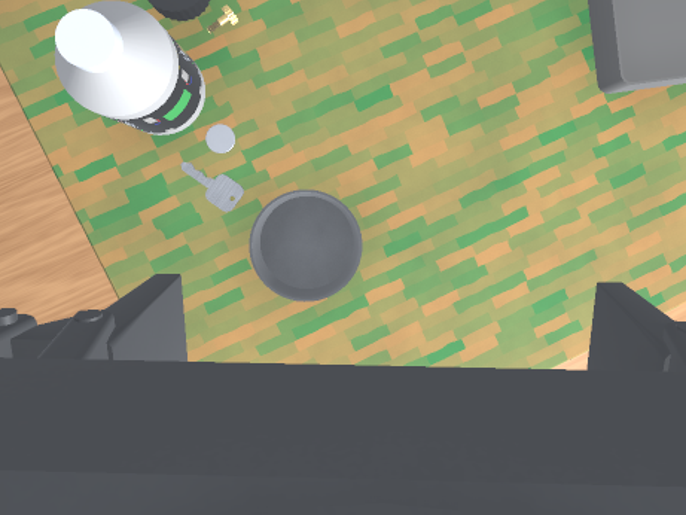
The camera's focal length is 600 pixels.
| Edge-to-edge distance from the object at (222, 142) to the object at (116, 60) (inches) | 0.5 |
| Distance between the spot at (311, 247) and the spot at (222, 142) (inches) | 4.2 |
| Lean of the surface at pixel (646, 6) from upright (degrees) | 90 |
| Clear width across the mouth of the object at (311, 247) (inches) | 3.1 |
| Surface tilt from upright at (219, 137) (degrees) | 90 |
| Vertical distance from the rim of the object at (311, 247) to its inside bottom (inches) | 1.3 |
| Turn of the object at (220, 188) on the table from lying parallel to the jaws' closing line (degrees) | 35 |
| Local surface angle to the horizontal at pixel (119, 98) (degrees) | 54 |
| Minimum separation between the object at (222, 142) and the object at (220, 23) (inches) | 2.6 |
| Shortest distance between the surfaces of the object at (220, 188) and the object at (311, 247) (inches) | 0.9 |
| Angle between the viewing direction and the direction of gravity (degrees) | 6 |
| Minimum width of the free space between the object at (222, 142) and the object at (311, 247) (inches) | 2.1 |
